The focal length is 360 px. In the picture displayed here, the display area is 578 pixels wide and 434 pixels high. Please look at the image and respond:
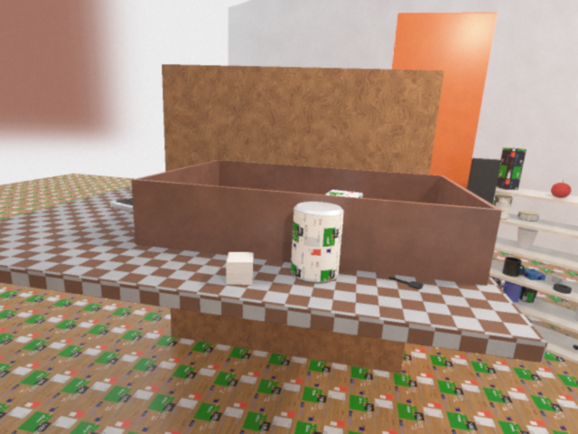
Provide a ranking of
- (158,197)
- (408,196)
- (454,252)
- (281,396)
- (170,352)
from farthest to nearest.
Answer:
(170,352)
(281,396)
(408,196)
(158,197)
(454,252)

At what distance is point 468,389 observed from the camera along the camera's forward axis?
1.389m

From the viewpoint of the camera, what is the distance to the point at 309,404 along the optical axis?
127.3cm

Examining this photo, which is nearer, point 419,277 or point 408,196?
point 419,277

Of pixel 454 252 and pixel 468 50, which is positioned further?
pixel 468 50

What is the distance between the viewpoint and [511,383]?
1431 mm

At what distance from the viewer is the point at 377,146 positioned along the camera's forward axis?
4.163 ft

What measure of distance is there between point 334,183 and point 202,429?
87.2 cm

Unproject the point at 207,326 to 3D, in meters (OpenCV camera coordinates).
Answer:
(-0.354, 0.476, 1.580)

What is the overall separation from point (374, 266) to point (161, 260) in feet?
1.143

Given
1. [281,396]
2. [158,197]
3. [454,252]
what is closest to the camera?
[454,252]

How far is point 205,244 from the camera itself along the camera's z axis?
64.0cm

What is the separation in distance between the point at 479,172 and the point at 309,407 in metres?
1.252

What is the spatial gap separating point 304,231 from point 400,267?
17.7 cm

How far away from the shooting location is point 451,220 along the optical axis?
1.810ft

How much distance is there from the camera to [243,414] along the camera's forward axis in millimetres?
1216

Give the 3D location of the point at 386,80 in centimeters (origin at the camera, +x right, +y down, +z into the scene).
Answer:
(32.3, -45.3, 121.5)

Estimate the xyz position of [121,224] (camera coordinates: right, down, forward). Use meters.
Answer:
(-0.361, 0.017, 0.785)

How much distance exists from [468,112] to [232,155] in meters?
1.230

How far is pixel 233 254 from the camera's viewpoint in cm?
53.8

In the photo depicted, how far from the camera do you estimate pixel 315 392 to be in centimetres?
133.1

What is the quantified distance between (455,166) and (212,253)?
1.635m

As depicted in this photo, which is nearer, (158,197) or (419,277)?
(419,277)
